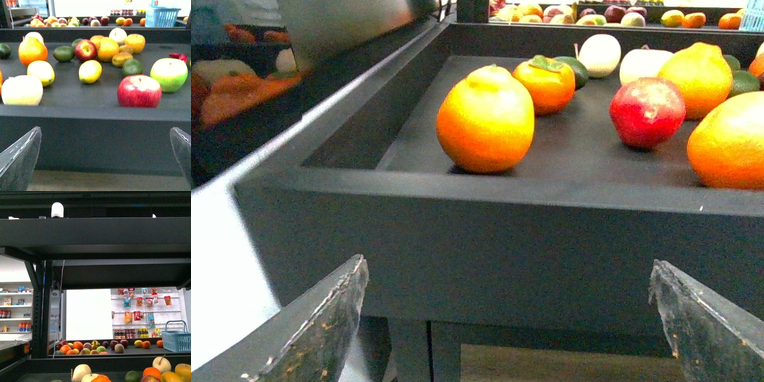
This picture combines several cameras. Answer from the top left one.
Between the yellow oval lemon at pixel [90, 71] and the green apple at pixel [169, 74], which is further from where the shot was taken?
the yellow oval lemon

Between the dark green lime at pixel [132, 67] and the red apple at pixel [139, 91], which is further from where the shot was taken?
the dark green lime

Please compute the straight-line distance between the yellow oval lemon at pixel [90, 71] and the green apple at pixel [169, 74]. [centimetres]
approx. 19.3 cm

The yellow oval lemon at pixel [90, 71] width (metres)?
approx. 0.065 m

